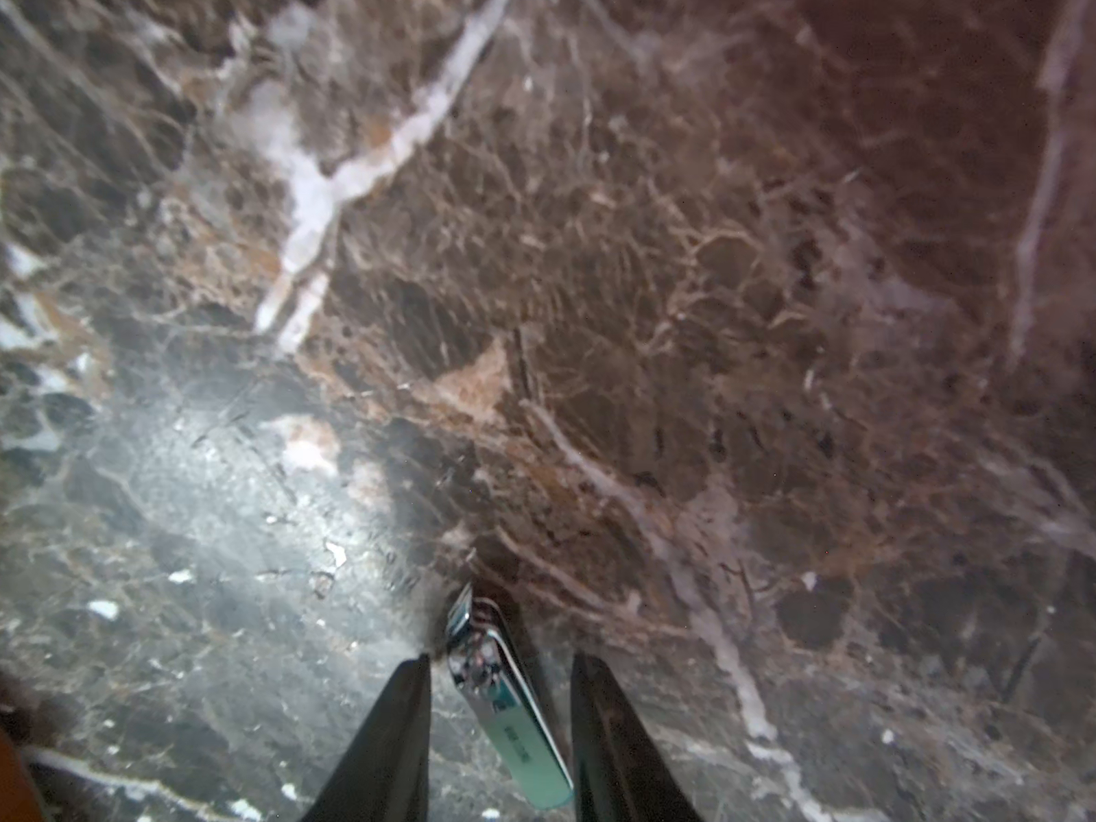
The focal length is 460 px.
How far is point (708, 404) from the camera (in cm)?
8.7
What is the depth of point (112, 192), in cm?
7.9
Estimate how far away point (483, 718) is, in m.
0.096
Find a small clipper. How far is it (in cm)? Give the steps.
Position in the image: (489, 677)
Edges: (474, 712), (531, 687)
Size in pixels = sqrt((531 - 474)^2 + (712 - 687)^2) = 62 px
True size: about 1.3 cm
Distance from the camera = focal length * true size / size in pixels = 460 * 1.3 / 62 = 9.6 cm
